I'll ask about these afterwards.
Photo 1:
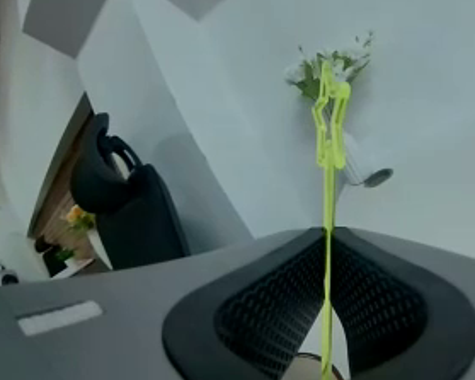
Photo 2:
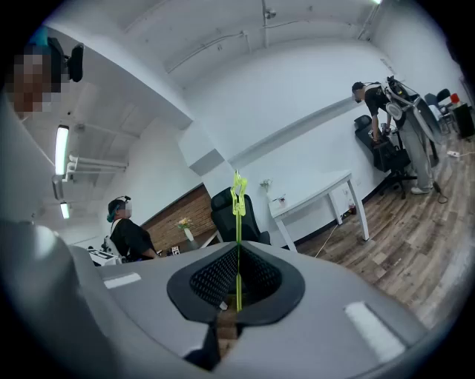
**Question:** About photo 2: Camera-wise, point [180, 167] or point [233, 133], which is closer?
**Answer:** point [233, 133]

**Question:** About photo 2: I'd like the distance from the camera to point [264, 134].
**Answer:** about 1.266m

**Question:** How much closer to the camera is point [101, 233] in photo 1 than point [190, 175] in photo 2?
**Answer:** 0.756m

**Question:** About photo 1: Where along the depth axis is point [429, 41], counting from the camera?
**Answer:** about 0.344m

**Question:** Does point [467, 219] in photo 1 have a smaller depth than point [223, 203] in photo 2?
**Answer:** yes

